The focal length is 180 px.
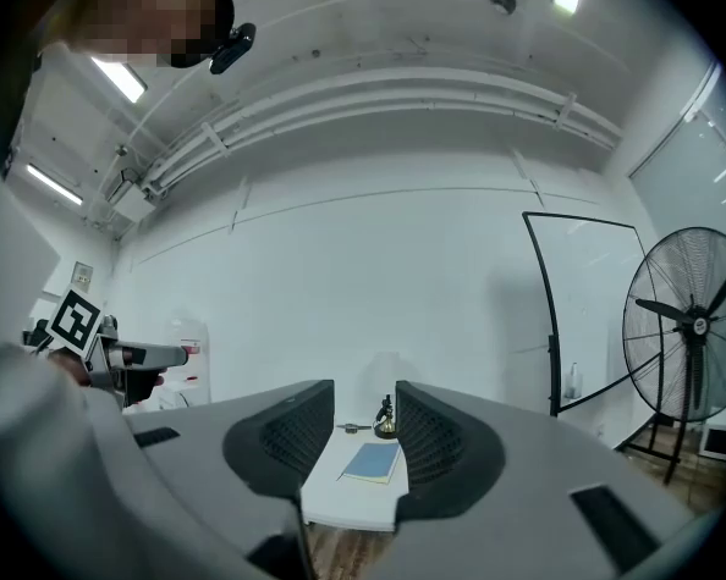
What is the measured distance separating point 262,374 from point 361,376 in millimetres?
631

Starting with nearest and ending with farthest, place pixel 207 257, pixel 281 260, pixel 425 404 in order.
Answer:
pixel 425 404 < pixel 281 260 < pixel 207 257

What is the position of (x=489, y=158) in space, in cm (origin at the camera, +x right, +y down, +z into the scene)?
(111.3, -116.8, 122.9)

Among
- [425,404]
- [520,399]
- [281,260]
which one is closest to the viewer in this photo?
[425,404]

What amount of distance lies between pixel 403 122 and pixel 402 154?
0.622m

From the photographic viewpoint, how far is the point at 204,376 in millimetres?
1048

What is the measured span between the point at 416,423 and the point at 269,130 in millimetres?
2004

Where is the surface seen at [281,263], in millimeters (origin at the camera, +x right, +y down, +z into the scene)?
(-568, -188, 1224)

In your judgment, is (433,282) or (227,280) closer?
(433,282)

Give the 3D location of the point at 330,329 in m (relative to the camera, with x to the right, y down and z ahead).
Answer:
(-0.185, 0.223, 1.031)

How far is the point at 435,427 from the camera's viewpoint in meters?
0.066

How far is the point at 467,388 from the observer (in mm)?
816

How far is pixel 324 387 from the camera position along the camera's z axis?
9.5 cm

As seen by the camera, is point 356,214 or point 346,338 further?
point 356,214

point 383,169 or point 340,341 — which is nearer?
point 340,341

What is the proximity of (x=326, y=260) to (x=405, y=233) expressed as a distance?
0.528 m

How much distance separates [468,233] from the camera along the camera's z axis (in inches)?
41.58

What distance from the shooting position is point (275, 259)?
4.086 ft

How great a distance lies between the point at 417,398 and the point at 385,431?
86.0 cm

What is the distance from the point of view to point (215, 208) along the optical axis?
1.613 m

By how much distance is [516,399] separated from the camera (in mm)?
739

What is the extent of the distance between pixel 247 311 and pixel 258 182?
134.7 cm

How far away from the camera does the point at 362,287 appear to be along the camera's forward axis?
1072mm
